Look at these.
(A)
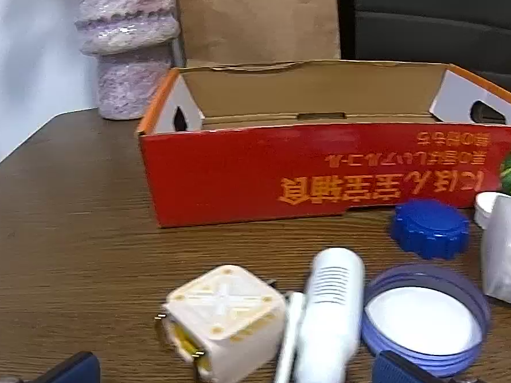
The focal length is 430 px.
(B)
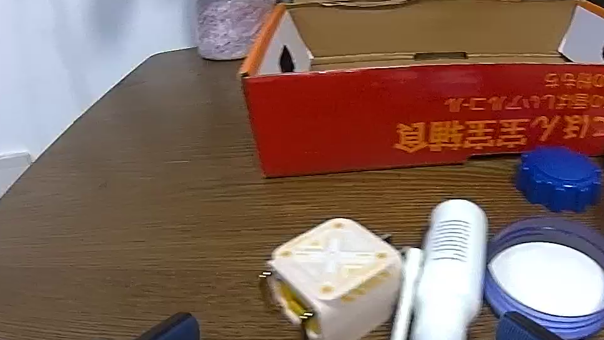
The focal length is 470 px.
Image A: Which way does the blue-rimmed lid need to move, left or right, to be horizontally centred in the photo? left
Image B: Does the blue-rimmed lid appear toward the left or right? right
